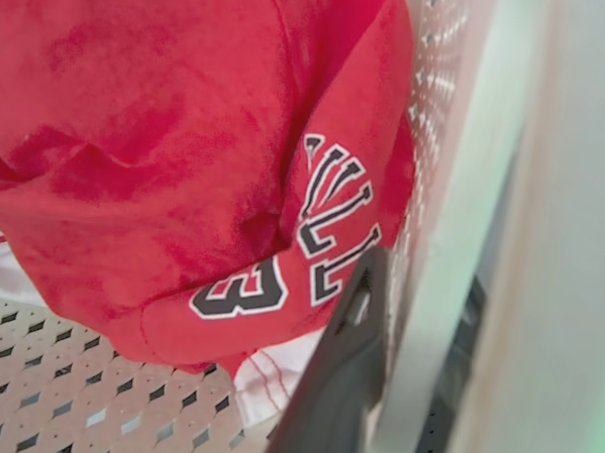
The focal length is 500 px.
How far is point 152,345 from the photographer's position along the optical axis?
183 mm

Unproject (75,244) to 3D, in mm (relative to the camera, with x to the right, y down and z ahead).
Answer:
(-78, 7, 192)

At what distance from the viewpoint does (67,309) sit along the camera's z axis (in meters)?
0.202

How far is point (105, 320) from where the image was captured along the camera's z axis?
0.648ft

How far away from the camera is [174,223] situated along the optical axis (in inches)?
6.95

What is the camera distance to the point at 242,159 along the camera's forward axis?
0.168 metres

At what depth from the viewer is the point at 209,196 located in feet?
0.563

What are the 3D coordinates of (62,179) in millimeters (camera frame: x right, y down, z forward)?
(-77, -15, 182)

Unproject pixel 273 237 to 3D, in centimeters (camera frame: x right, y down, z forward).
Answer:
(-1.0, 0.4, 18.1)

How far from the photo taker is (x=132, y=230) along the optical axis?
0.602ft

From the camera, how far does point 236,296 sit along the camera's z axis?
164 mm

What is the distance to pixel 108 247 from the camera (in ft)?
0.621
